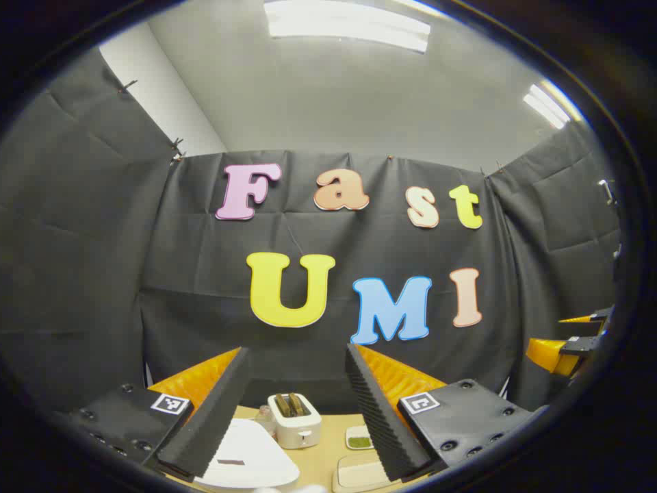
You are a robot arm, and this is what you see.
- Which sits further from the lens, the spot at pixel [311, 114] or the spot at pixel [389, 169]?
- That's the spot at pixel [311, 114].
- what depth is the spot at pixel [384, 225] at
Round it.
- Around 0.97 m.
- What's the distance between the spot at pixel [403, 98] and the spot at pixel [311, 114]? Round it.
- They're about 1.05 m apart.
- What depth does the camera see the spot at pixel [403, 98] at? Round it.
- Maybe 1.70 m.
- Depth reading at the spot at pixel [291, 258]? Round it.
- Roughly 0.89 m from the viewpoint.
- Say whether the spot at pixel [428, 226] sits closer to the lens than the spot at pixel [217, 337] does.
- No.
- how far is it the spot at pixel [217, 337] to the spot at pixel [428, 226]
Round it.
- Estimated: 1.10 m.
